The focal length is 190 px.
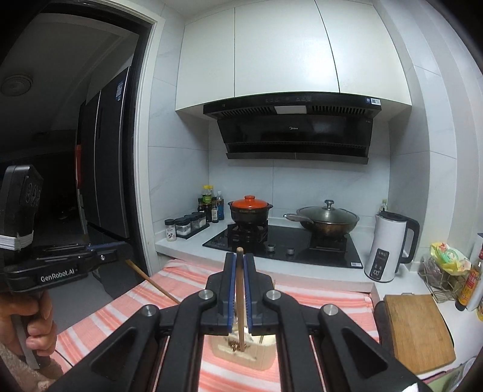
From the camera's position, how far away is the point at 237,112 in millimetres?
877

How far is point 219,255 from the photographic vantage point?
0.80 metres

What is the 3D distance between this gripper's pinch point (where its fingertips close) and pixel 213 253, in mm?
717

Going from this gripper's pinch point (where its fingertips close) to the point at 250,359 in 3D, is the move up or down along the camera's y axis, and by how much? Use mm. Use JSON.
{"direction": "down", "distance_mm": 296}

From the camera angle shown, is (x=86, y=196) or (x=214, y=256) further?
(x=86, y=196)

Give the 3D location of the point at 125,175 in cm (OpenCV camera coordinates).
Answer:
(-57.4, -16.8, 80.2)

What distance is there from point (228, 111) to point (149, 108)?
0.41 metres

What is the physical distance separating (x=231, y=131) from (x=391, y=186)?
104.1 cm

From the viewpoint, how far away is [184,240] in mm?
953

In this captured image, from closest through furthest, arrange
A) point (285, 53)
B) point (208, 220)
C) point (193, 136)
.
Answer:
point (285, 53), point (193, 136), point (208, 220)

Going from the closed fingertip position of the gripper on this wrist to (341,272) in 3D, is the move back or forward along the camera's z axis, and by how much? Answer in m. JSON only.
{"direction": "forward", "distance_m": 0.486}

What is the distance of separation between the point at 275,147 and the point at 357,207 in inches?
25.13

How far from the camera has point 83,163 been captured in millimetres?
1123

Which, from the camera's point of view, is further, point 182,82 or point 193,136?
point 193,136

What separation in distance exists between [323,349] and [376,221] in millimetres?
690

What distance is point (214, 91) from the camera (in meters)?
0.82

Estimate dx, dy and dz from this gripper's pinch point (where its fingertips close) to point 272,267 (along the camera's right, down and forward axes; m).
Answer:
(0.131, 0.195, 0.568)

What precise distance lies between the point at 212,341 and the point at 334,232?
650 millimetres

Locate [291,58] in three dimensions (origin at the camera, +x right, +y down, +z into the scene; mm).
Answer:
(253, -707, 631)

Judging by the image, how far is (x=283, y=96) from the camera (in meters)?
0.71

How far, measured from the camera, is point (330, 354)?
41mm

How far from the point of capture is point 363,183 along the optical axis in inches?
37.47

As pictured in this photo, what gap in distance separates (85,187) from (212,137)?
3.779ft

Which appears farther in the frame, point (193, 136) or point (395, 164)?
point (193, 136)

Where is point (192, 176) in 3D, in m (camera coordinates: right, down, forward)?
(-0.297, -0.210, 1.183)

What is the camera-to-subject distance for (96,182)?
1.02 m

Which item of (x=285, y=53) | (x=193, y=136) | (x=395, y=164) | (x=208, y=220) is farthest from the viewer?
(x=208, y=220)
